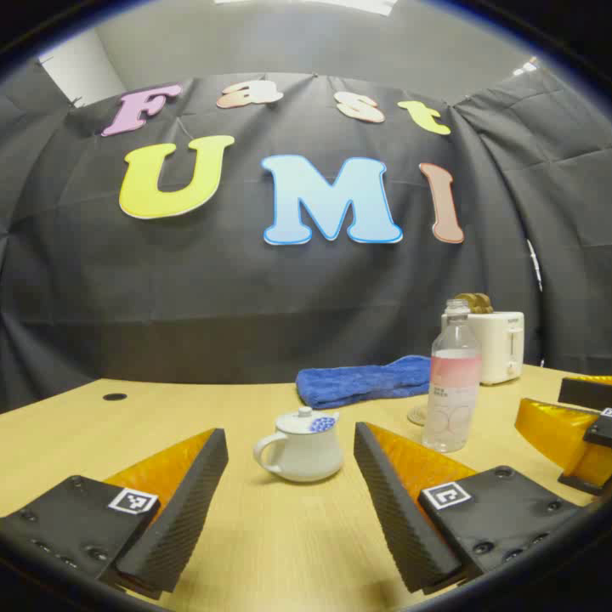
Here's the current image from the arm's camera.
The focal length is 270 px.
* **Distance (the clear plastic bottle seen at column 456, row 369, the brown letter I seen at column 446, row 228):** 665 mm
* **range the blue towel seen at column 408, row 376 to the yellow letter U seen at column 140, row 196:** 896 mm
